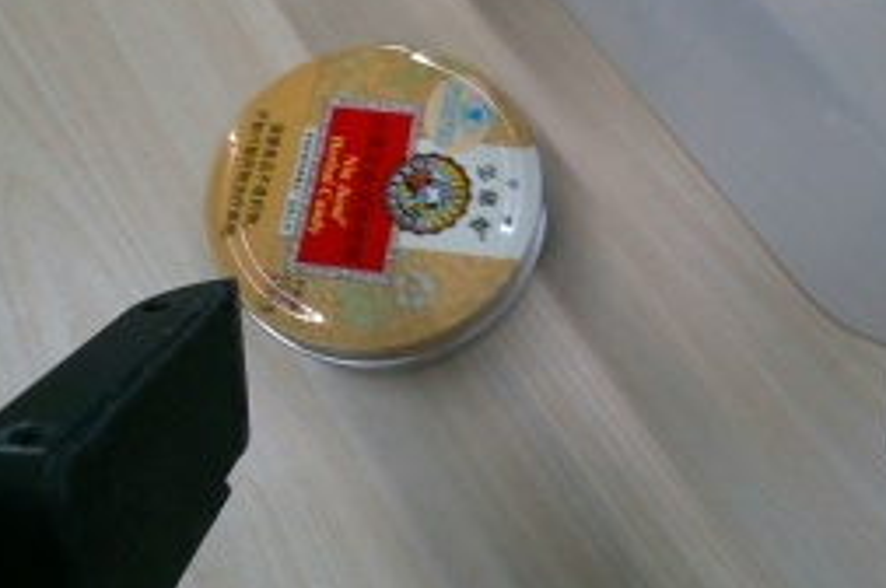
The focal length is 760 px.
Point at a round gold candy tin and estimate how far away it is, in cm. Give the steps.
Position in the image: (376, 208)
Edge pixels: (211, 239), (541, 173)
Size in the image = sqrt((541 - 211)^2 + (239 - 173)^2) = 337 px
Real size: about 6.8 cm
Distance from the camera = focal length * real size / size in the image = 760 * 6.8 / 337 = 15.3 cm
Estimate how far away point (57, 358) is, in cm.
17.0
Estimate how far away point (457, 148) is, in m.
0.158
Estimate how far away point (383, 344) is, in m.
0.144
